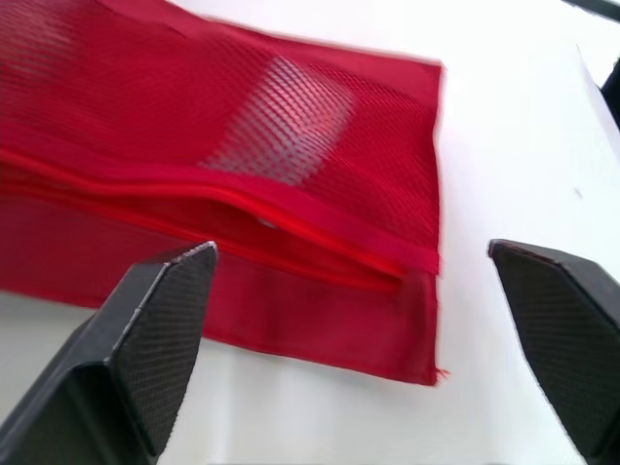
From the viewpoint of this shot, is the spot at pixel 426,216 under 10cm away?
Nope

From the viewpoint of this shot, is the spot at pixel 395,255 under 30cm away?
Yep

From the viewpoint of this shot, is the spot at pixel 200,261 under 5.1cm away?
Nope

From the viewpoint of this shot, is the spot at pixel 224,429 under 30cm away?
Yep

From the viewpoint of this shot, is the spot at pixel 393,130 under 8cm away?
Nope

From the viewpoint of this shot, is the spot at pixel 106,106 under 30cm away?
Yep

